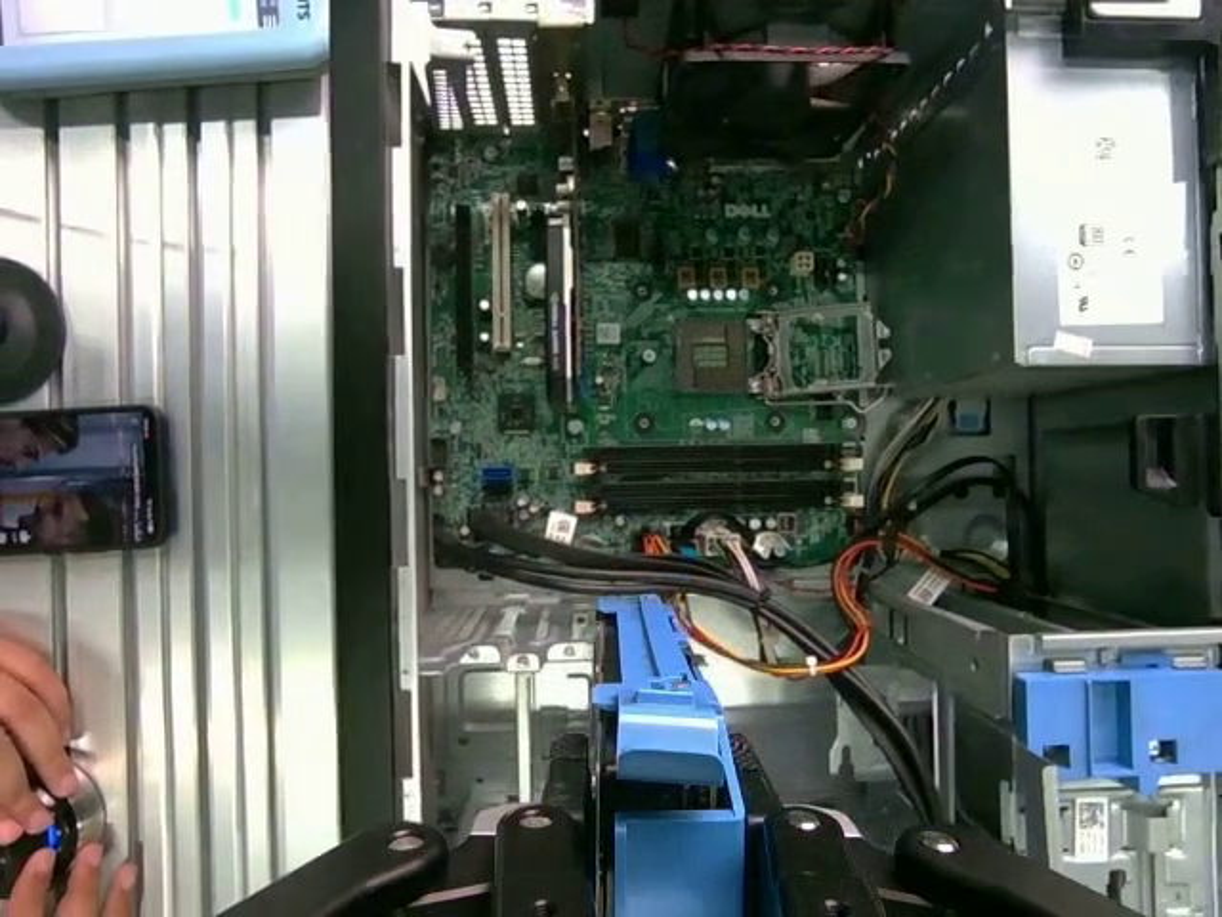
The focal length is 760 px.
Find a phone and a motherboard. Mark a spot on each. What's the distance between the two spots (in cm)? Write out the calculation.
Phone: at (77, 478), depth: about 41.6 cm
Motherboard: at (669, 323), depth: about 42.9 cm
Difference in the image plane: about 34.1 cm
Depth difference = 42.9 - 41.6 = 1.3 cm
Total distance = sqrt(difference in the image plane^2 + depth difference^2) = sqrt(34.1^2 + 1.3^2) = 34.1 cm
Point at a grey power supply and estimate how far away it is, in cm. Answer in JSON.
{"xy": [1110, 190], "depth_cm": 29.5}
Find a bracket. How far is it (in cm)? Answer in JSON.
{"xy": [657, 753], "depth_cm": 12.0}
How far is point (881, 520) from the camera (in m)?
0.419
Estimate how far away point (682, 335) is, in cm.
42.7
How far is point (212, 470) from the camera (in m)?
0.432
